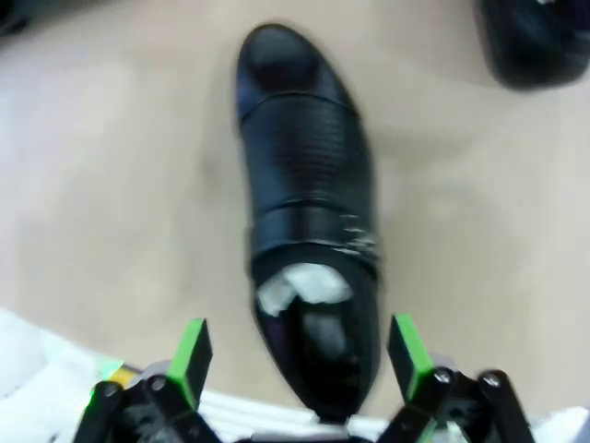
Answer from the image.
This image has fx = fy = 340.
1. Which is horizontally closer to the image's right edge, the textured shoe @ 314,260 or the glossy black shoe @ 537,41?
The glossy black shoe
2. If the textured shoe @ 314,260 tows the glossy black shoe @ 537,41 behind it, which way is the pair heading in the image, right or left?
Left
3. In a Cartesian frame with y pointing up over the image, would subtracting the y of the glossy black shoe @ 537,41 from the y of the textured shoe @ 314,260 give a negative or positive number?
Negative
